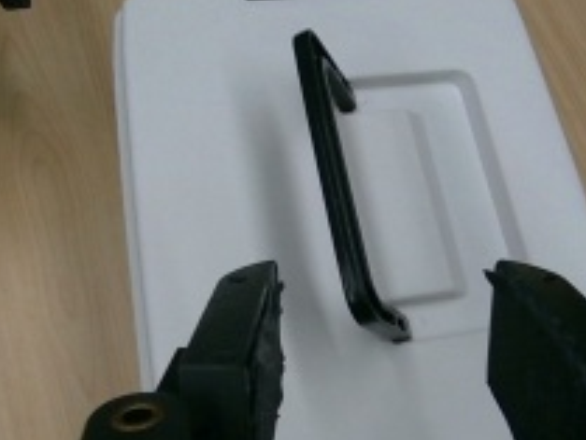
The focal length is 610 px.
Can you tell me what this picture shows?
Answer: It shows a black handle on a flat white object, with two dark gripper fingers reaching in from the bottom.
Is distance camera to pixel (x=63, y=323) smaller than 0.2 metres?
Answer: no
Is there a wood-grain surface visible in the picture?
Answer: Yes, a light wood-grain surface is visible.
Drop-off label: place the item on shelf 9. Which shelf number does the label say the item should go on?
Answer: The label says shelf 9.
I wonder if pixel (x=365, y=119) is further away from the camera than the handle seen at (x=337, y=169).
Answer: yes
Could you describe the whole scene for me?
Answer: A white object with a raised rectangular outline rests on a light wood-grain surface, and a black handle stands out against it. Two dark gripper fingers are spread apart in the foreground, with a round black part holding a brass-coloured ring at the lower left.
